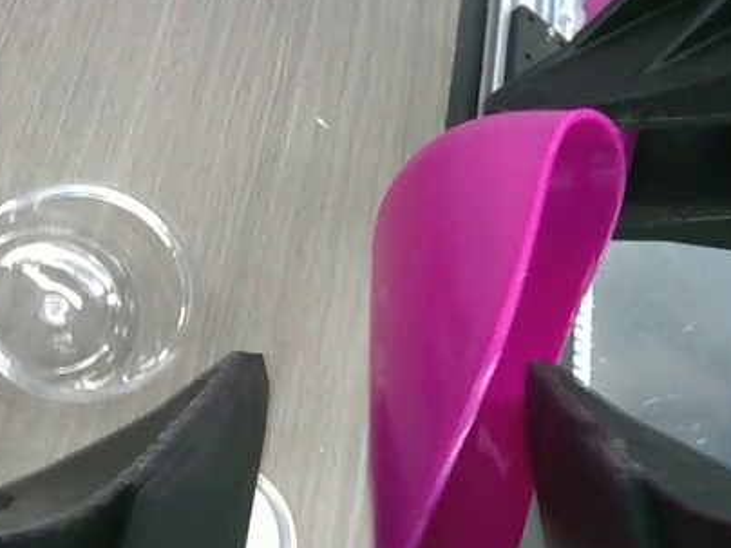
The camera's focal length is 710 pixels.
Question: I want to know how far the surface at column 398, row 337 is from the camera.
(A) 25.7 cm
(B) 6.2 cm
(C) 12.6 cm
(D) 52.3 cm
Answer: C

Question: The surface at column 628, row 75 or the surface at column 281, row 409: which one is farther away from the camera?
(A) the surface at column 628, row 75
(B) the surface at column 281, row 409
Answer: B

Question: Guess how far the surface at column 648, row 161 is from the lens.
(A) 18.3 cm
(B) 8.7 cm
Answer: A

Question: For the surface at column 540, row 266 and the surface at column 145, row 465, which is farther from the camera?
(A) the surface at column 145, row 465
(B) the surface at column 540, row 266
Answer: B

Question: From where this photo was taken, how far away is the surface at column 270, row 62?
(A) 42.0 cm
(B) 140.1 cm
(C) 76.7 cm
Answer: A

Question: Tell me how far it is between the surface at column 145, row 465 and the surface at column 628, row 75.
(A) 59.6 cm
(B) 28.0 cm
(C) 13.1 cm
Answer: C

